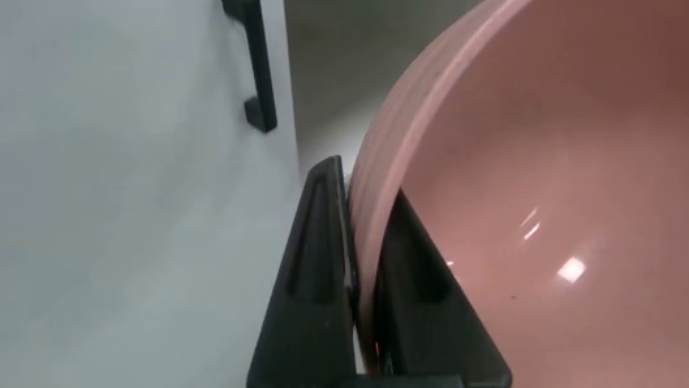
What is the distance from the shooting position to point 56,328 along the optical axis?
0.28 metres

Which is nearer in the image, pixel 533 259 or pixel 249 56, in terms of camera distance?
pixel 533 259

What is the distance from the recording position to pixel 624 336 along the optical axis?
0.15 m

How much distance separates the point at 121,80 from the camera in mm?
212

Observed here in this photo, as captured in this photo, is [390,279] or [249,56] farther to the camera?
[249,56]

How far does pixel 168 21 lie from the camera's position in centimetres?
21.2

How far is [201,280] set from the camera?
37.1 centimetres

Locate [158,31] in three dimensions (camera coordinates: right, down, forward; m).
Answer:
(-0.096, -0.083, 0.211)

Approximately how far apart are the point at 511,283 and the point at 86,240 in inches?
9.45

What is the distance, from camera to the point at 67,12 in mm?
175

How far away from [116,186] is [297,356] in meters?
0.23

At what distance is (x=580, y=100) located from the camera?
0.14 metres

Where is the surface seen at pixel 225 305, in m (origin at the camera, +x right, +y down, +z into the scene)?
(-0.124, 0.116, 0.433)

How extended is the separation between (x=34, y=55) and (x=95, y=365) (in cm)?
26.2

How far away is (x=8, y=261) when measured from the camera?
0.22m

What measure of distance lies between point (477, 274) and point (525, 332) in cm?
2.6

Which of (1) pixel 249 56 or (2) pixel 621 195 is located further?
(1) pixel 249 56

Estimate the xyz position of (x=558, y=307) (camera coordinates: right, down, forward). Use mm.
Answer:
(77, 41, 157)

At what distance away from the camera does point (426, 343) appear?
0.227 feet

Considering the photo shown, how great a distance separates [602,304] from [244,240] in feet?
0.97

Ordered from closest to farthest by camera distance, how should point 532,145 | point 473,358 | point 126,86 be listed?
point 473,358, point 532,145, point 126,86

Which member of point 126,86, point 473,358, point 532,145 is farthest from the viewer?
point 126,86

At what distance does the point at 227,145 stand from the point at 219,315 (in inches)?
8.60
